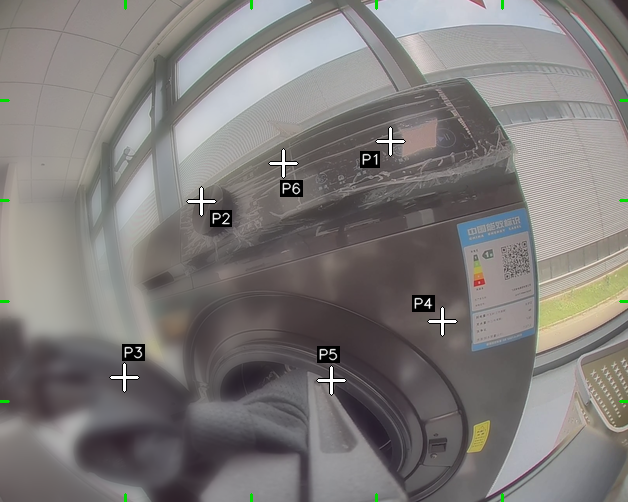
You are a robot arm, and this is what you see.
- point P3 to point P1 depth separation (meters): 0.062
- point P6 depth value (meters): 0.191
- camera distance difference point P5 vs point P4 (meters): 0.043
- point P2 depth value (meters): 0.220
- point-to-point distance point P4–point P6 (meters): 0.204
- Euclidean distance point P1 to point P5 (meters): 0.236
